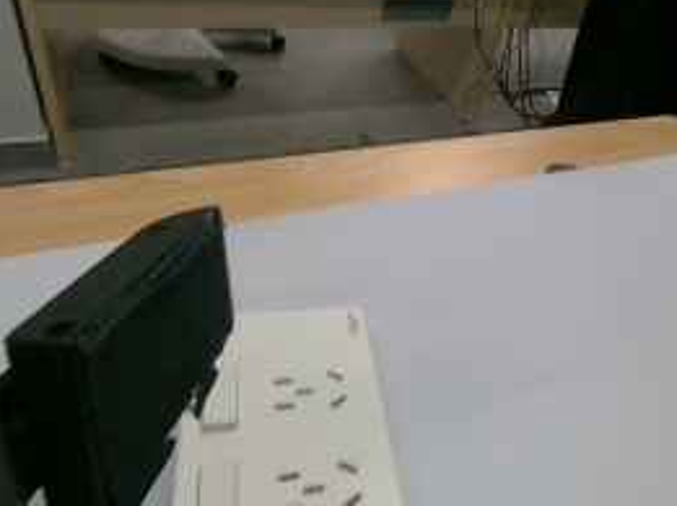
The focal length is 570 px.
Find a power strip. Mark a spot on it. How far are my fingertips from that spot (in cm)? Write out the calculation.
Where the fingertips would meet: pixel (468, 232), depth ~ 11.4 cm
Power strip: pixel (284, 445), depth ~ 23.1 cm
Ahead = object depth - fingertip depth = 23.1 - 11.4 = 11.7 cm
Right of the fingertips ~ -6.6 cm
Down from the fingertips ~ 9.5 cm
Straight-line distance = sqrt(ahead**2 + right**2 + down**2) = sqrt(11.7**2 + (-6.6)**2 + 9.5**2) = 16.5 cm
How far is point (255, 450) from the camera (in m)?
0.227
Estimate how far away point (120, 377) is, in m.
0.063
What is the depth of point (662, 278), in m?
0.403
